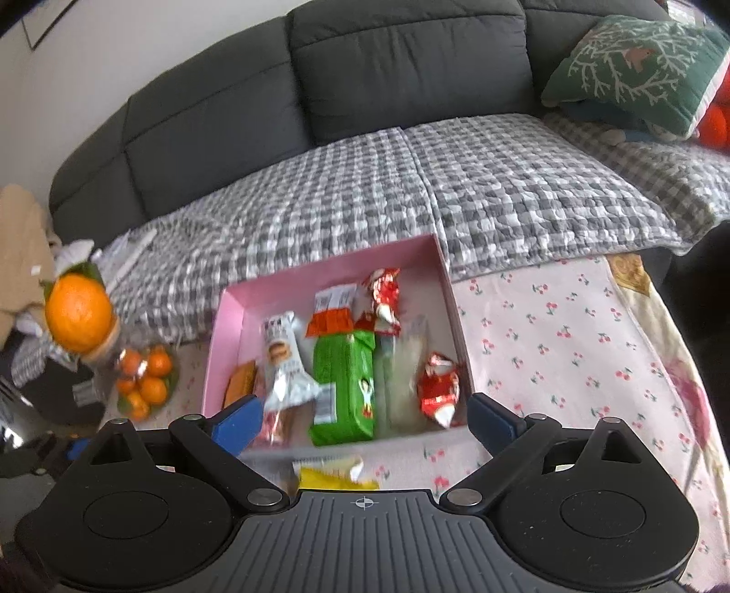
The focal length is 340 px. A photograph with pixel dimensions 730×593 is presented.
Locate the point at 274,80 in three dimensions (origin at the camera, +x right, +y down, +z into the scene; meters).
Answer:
(-0.231, -0.598, 0.695)

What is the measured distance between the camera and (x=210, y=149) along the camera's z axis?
766 mm

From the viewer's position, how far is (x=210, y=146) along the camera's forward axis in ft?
2.50

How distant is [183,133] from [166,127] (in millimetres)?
77

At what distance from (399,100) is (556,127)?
361 mm

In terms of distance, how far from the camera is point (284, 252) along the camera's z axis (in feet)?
1.39

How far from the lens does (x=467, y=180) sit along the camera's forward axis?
42.8 cm

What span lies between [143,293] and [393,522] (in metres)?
0.61

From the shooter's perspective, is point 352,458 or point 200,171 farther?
point 200,171

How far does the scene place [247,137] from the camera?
750mm

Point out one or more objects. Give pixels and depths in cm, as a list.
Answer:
- cherry-print tablecloth (570, 338): 29.4 cm
- grey sofa (402, 69): 61.2 cm
- green packet (345, 383): 27.3 cm
- white-and-silver packet (285, 365): 28.3 cm

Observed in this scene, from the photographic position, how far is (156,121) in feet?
2.46

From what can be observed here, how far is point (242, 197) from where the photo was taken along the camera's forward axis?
2.241 feet

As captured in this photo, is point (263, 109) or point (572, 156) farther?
point (263, 109)

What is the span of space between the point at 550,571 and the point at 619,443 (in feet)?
0.17

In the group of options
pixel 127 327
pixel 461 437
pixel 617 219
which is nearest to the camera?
pixel 461 437

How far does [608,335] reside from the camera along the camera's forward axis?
279mm

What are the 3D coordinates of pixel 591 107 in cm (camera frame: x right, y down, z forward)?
(45.7, -42.1, 48.1)
